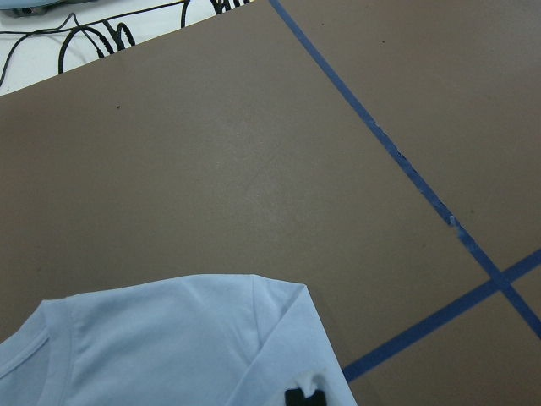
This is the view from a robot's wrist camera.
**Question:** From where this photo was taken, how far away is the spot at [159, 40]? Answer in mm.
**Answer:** The spot at [159, 40] sits about 451mm away.

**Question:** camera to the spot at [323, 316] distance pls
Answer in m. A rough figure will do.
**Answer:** It's roughly 0.30m from the lens.

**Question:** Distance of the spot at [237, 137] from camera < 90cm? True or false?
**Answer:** true

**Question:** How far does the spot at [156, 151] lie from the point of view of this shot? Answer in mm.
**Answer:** Somewhere near 378mm.

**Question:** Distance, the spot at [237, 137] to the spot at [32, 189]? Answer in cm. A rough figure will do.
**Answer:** ~20cm

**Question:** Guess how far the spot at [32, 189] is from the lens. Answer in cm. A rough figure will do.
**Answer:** The spot at [32, 189] sits about 36cm away.

